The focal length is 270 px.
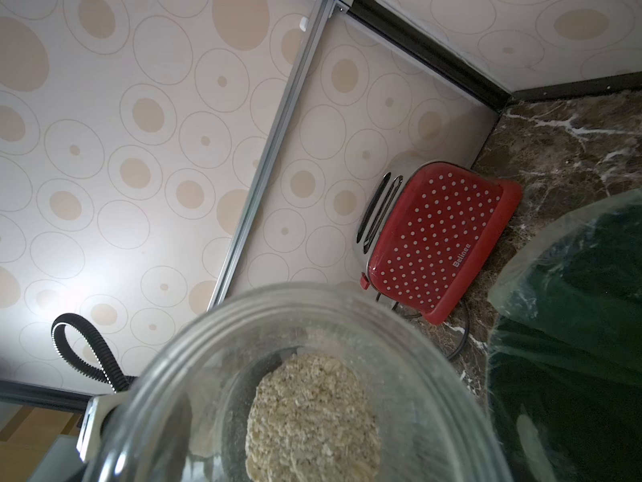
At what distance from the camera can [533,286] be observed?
0.641ft

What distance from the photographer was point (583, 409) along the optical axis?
219 millimetres

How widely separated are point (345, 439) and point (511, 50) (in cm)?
64.1

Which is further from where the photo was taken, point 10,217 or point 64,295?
point 64,295

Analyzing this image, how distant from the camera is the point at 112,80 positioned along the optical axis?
0.48m

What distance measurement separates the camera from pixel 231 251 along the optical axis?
0.60 metres

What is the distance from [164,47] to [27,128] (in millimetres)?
301

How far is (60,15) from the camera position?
433mm

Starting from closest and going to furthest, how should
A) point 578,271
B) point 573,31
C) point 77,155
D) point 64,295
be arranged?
point 578,271
point 573,31
point 77,155
point 64,295

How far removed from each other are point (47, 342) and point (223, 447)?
0.76 metres

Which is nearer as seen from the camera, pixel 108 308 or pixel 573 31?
pixel 573 31

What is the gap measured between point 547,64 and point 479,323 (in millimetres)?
427

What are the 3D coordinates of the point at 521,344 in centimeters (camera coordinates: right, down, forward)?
(14.1, 6.8, 20.3)

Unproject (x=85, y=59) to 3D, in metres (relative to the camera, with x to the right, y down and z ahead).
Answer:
(-0.434, -0.311, 0.458)

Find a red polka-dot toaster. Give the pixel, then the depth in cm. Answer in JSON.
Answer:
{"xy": [437, 241], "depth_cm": 48.6}

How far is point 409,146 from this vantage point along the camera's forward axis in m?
0.64

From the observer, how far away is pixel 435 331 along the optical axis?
0.56 meters

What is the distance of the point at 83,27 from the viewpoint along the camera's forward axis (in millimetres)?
445
